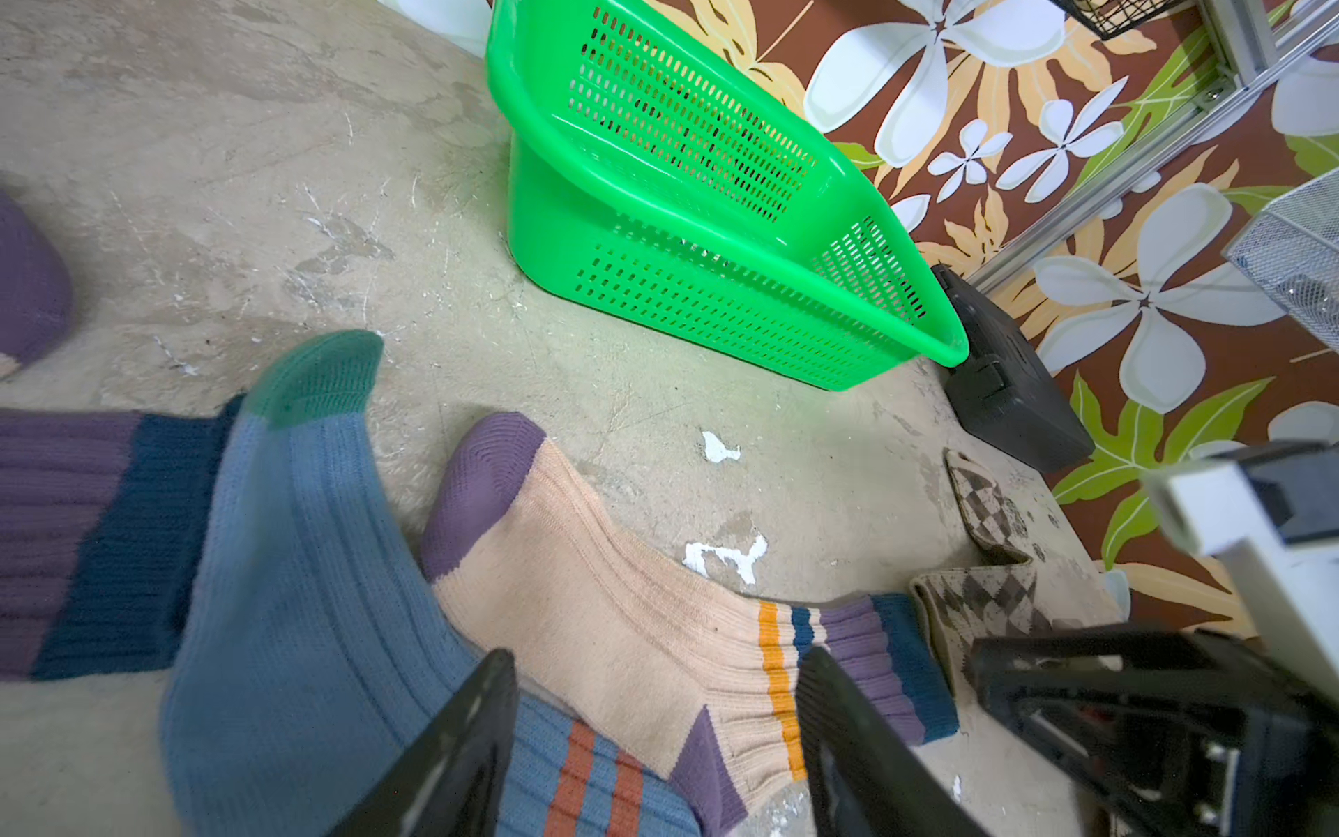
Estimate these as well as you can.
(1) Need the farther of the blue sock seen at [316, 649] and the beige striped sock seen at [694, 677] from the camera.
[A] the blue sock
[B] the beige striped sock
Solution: B
